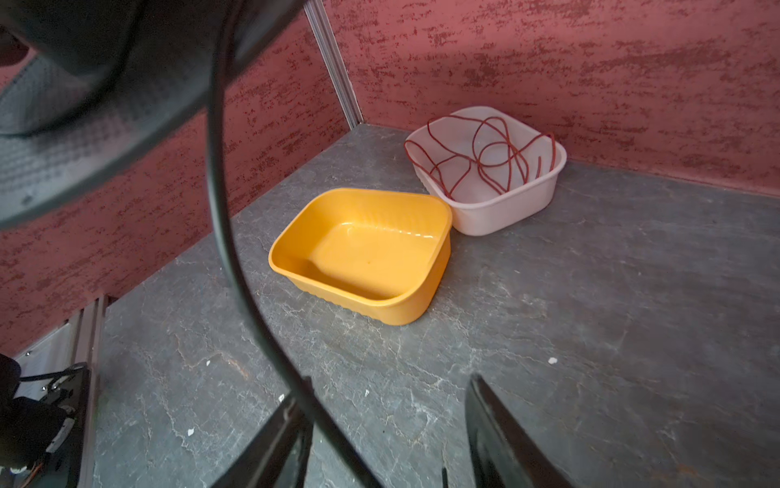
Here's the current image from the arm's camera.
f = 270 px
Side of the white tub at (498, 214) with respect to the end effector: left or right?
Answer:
right
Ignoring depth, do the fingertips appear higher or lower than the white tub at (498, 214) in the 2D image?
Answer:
lower
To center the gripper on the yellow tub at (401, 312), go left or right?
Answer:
right
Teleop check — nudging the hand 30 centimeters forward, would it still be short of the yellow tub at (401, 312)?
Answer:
nope
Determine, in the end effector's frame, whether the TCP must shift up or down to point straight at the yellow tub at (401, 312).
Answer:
down
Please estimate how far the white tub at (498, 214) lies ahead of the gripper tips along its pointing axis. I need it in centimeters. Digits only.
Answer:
25.1
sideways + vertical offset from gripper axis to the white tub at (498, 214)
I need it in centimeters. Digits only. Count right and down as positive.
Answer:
[14.3, 4.2]
